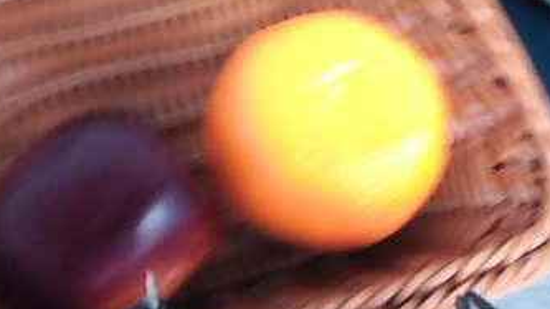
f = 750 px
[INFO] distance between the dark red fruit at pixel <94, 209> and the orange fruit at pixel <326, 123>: 68mm
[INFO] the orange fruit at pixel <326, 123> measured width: 74mm
